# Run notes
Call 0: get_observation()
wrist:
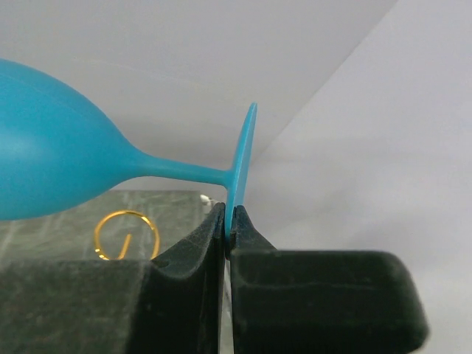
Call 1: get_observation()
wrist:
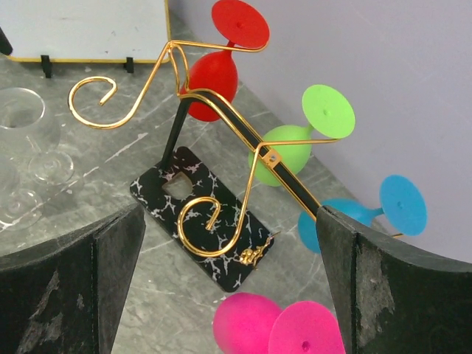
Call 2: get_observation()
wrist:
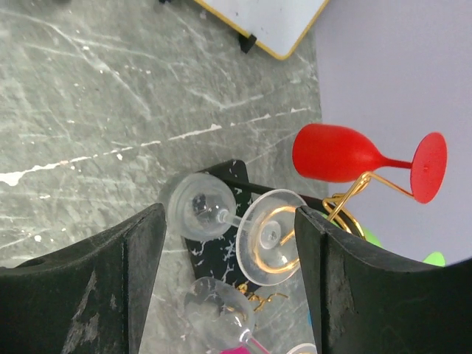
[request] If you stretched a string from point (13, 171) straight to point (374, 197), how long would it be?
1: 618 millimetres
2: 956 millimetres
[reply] 1
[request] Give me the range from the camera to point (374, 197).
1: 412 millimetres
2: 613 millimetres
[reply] 2
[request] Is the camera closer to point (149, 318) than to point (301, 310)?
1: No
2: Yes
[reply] 2
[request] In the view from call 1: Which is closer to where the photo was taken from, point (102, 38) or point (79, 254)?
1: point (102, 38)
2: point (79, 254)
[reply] 2
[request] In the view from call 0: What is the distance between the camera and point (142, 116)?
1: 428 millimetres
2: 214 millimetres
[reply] 1
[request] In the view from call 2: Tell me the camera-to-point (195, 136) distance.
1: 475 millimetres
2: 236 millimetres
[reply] 1
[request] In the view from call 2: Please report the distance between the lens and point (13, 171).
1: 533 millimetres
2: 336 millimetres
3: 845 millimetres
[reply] 2
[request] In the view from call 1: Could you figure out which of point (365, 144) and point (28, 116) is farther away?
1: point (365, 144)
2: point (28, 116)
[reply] 1
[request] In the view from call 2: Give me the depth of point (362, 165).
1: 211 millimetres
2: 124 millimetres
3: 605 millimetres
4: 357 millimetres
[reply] 4
